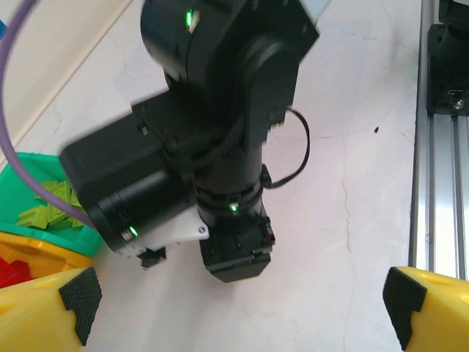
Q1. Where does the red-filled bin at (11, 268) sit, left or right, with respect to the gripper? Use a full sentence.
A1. Compared with the jaws, the red-filled bin at (11, 268) is off to the left.

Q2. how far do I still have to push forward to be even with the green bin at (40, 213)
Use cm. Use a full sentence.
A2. Measured along the approach axis, the fingertips are short of the green bin at (40, 213) by 28.3 centimeters.

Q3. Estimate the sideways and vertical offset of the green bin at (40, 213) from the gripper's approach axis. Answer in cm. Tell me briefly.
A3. It's 28.9 centimeters to the left and 15.9 centimeters down.

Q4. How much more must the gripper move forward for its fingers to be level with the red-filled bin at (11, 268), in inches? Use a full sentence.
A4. Looking down the gripper's axis, the fingertips are behind the red-filled bin at (11, 268) by 9.0 inches.

